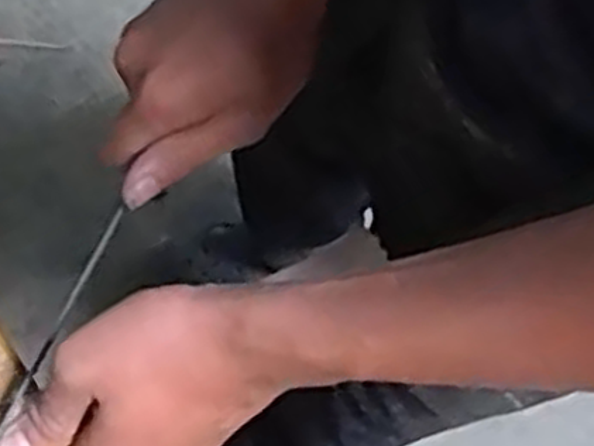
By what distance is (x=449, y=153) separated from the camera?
54.0 centimetres

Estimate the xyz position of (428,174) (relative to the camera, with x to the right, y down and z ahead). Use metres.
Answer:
(0.070, -0.028, 0.574)

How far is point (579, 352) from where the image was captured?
1.065 ft

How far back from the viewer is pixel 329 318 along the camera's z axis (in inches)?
14.04

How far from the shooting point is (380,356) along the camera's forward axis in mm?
350

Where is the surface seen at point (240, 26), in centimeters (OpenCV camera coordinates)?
(-2.5, -8.4, 42.1)

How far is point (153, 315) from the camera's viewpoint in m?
0.376

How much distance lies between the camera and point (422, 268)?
356 mm

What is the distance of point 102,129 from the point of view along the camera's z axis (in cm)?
124.1

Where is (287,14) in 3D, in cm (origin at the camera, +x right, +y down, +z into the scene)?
(-0.6, -9.0, 43.0)

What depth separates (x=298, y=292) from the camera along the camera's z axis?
371 millimetres

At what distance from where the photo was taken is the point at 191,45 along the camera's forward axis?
415 mm
